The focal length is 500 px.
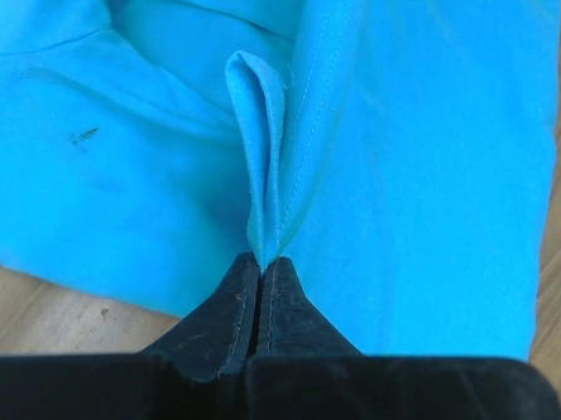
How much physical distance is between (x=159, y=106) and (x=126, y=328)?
88 mm

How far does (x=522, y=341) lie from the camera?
211mm

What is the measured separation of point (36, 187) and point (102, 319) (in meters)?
0.06

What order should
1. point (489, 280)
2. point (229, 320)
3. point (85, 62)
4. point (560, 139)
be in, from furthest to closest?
point (560, 139) → point (489, 280) → point (85, 62) → point (229, 320)

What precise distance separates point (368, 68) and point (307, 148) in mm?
70

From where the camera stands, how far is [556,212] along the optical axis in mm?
238

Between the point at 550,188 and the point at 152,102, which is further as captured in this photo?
the point at 550,188

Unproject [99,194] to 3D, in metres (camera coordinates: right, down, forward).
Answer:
(-0.068, -0.006, 0.185)

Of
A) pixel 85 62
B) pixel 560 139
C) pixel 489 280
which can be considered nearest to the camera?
pixel 85 62

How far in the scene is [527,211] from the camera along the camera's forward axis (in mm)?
218

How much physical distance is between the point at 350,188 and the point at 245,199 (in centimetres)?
4.2

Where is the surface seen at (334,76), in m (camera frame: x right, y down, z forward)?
(0.017, -0.044, 0.161)

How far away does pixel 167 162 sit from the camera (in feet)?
0.63

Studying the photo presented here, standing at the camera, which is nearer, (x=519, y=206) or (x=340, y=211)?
(x=340, y=211)

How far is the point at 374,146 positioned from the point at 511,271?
82mm

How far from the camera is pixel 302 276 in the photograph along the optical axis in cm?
18.2

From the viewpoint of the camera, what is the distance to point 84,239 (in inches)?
7.29

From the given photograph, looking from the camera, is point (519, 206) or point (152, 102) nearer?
point (152, 102)

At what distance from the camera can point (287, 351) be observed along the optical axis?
7.6 cm

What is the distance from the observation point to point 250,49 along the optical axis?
20.3 cm

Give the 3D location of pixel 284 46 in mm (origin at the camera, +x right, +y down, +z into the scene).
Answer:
(2, -69, 208)

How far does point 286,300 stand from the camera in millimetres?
102

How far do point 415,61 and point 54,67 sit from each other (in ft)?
0.47
